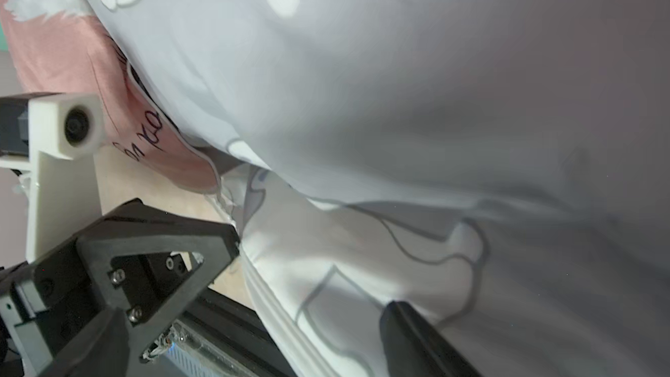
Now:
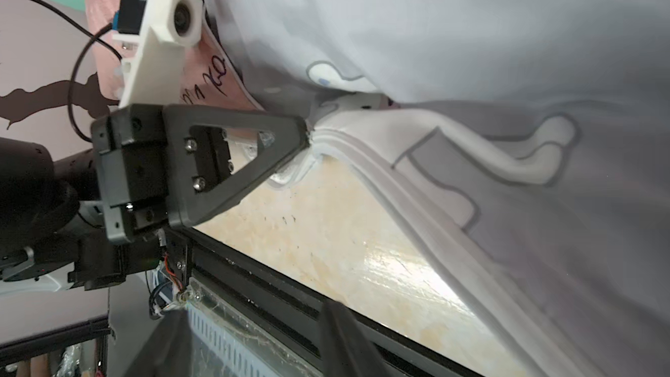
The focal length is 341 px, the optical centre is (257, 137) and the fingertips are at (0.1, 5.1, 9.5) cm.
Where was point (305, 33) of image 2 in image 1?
[215, 112]
